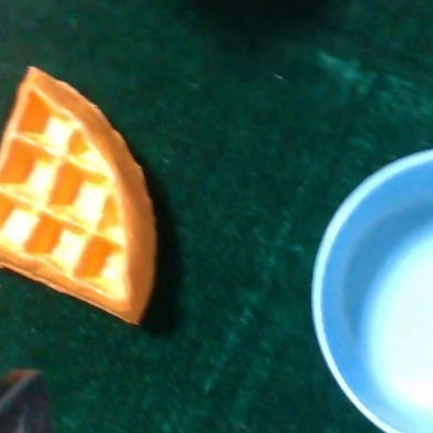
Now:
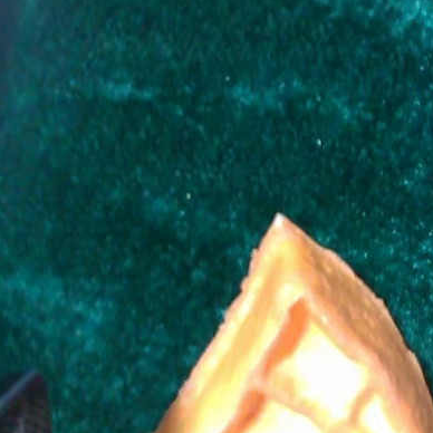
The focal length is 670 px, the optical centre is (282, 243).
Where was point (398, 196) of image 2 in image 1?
[113, 61]
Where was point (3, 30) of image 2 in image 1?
out of view
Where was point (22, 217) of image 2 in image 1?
out of view
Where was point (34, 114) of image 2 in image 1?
out of view
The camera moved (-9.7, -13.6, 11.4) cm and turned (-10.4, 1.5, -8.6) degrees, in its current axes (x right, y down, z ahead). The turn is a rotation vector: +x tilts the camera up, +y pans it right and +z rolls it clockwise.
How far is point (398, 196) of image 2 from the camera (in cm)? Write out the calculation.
In image 1: (113, 61)
Lens distortion: small
Without the rotation = (113, 61) rotated by (10.4, -1.5, 8.6) degrees = (122, -107)
Parallax in y = -107 − 196 = -303 px
Pixels from centre = -107 − 243 = -350 px
Depth = (focal length × move down − pixels from centre × move ahead) ÷ parallax = (670 × (-13.6) − (-350) × 11.4) ÷ (-303) = (-9112 − (-3990)) ÷ (-303) = -5122 ÷ (-303) = 16.9 cm
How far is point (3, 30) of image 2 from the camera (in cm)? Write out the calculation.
In image 1: out of view, so can't triangulate
Estimated depth ≈ 16.3 cm
